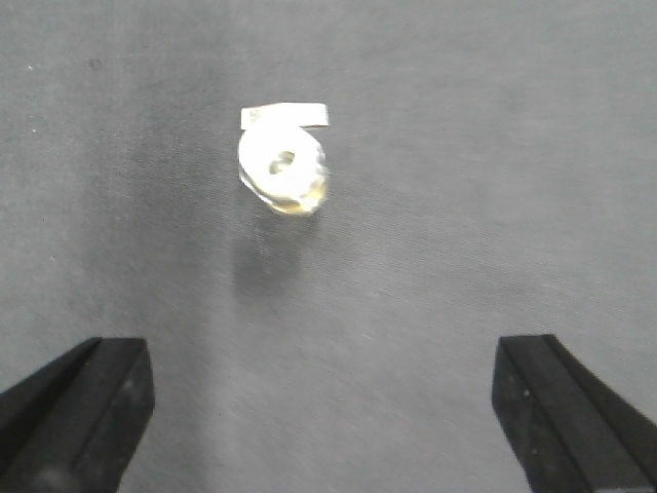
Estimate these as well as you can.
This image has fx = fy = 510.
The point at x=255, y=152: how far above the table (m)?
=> 0.09
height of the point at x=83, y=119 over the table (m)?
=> 0.00
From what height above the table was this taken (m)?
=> 0.33
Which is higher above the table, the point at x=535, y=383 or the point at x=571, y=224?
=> point at x=535, y=383
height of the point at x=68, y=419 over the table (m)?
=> 0.24
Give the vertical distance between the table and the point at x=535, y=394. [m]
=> 0.23
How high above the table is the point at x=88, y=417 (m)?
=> 0.24
